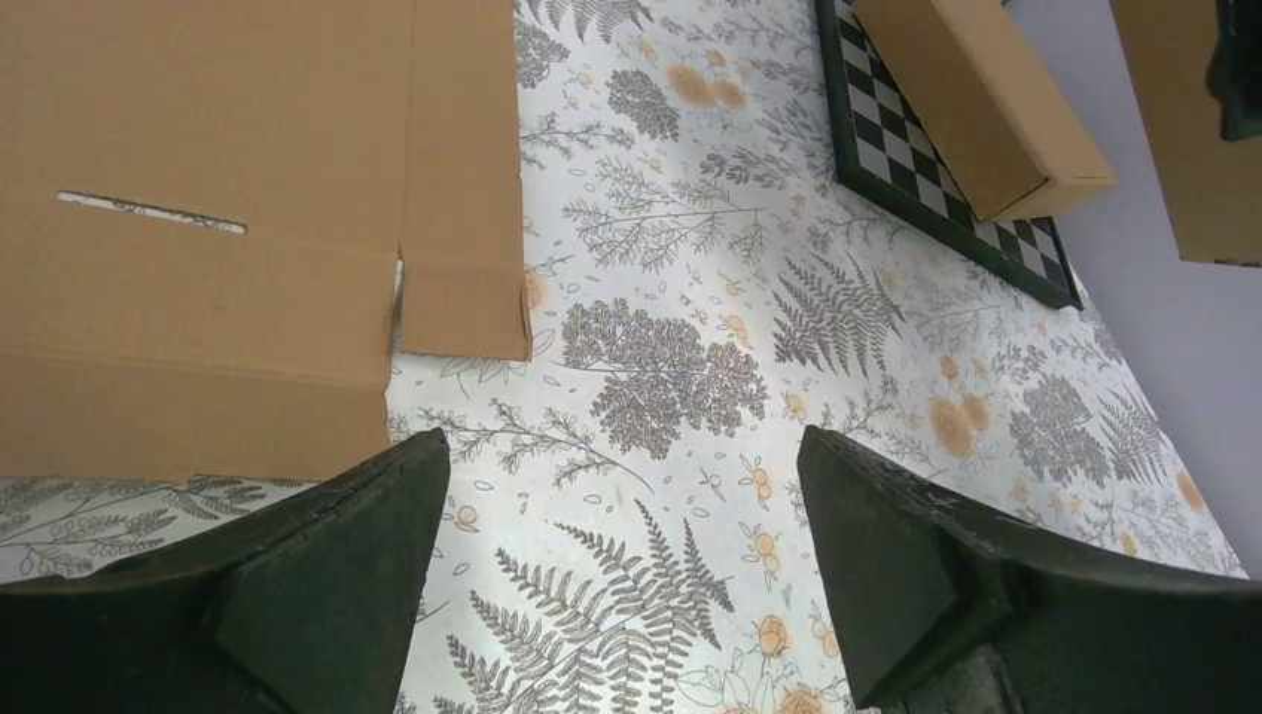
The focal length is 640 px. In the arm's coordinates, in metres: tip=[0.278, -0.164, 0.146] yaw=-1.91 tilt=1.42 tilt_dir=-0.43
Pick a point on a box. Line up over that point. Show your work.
Box: pixel (1216, 182)
Going straight down, the gripper lands at: (457, 560)
Gap right in the picture ≈ 0.317 m
Gap up in the picture ≈ 0.190 m
Picture right, in the arm's axes = (cos(yaw), sin(yaw)) = (cos(-1.91), sin(-1.91)) = (-0.333, -0.943)
Picture up, in the arm's axes = (-sin(yaw), cos(yaw)) = (0.943, -0.333)
Move = gap right × picture right + gap up × picture up = 0.317 × (-0.333, -0.943) + 0.190 × (0.943, -0.333) = (0.074, -0.362) m
New position = tip + move = (0.278, -0.164) + (0.074, -0.362) = (0.352, -0.526) m
Length of the move = √(0.074² + (-0.362)²) = 0.369 m
Already lined up (within 0.02 m)? 0.369 ≥ 0.02, so no
